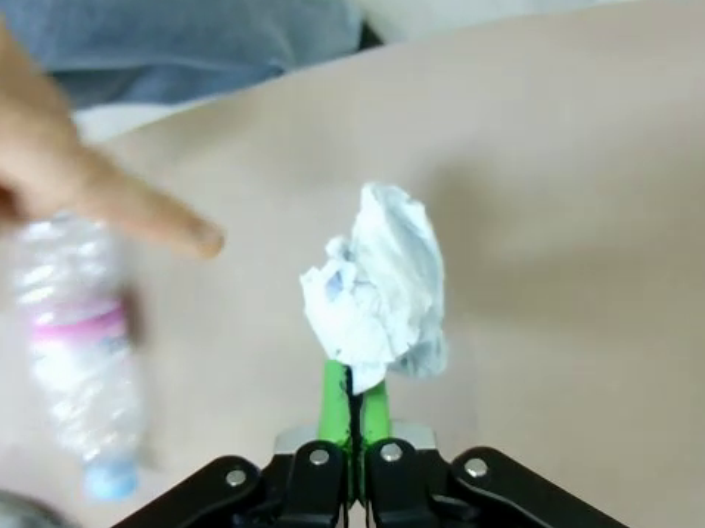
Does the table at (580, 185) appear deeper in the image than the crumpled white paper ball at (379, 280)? yes
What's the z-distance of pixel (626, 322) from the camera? 7.4 inches
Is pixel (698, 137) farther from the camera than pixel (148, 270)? no
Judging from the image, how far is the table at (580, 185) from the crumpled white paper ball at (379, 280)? 3.6 inches
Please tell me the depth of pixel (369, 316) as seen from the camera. 5.4 inches
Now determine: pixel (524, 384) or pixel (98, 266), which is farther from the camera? pixel (98, 266)
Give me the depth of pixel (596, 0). 34.9 inches
